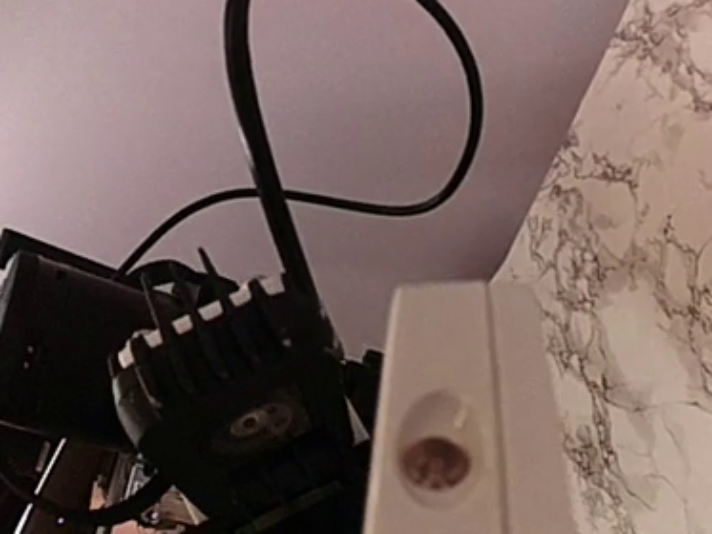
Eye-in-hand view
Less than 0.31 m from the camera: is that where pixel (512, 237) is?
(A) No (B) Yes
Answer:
(A)
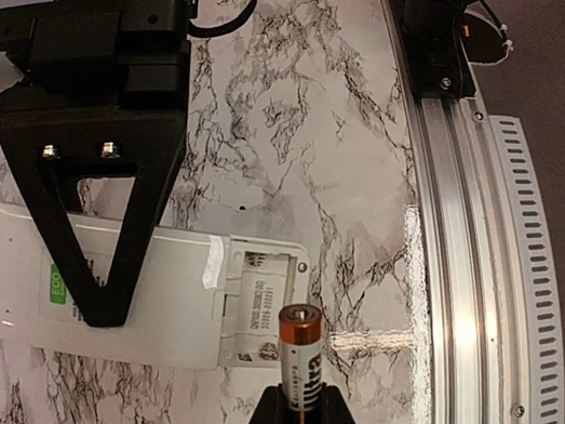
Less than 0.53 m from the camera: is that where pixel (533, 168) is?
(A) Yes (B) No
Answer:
(A)
